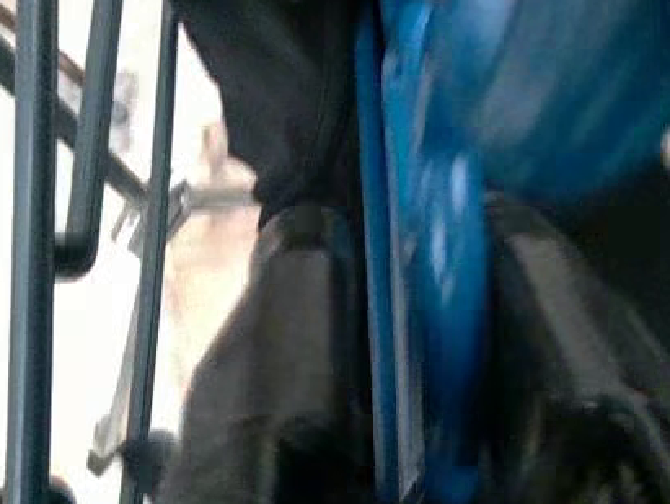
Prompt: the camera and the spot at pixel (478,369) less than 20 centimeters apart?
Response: Yes

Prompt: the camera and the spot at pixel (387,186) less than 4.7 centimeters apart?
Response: No

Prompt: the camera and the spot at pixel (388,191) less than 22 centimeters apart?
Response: Yes

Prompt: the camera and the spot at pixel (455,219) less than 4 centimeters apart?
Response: No

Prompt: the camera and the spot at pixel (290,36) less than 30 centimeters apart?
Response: Yes

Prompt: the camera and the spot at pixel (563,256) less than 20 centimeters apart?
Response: Yes

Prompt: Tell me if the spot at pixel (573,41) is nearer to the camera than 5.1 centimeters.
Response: No

